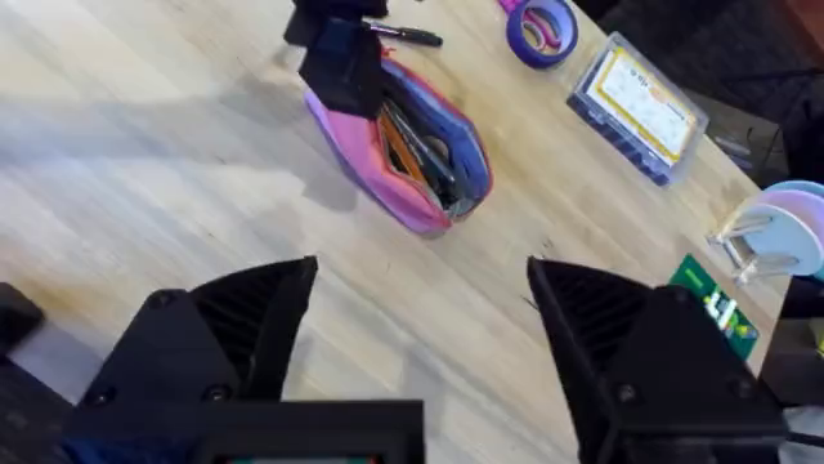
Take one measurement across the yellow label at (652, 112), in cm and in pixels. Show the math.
Physical size ≈ 16.1 cm
Edges: (601, 67), (685, 141)
Size in the image = √((685 − 601)² + (141 − 67)²) = 112 px
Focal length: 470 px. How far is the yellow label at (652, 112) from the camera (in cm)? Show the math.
Depth = focal length × physical size / size in the image = 470 × 16.1 / 112 = 67.6 cm
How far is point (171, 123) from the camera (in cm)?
46.9
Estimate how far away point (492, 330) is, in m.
0.539
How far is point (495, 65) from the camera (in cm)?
62.4
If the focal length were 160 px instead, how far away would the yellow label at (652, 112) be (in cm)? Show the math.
Depth = focal length × physical size / size in the image = 160 × 16.1 / 112 = 23.0 cm
